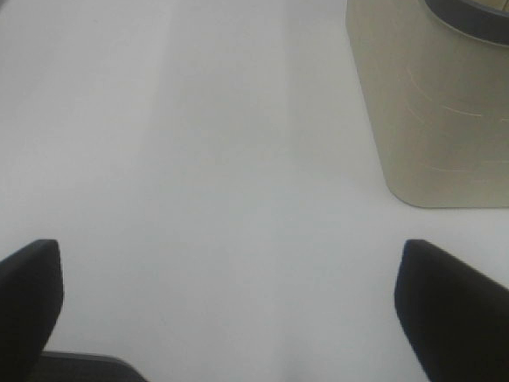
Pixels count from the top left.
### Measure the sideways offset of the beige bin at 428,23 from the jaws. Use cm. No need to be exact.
right 13 cm

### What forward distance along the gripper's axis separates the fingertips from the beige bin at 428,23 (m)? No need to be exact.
approximately 0.19 m

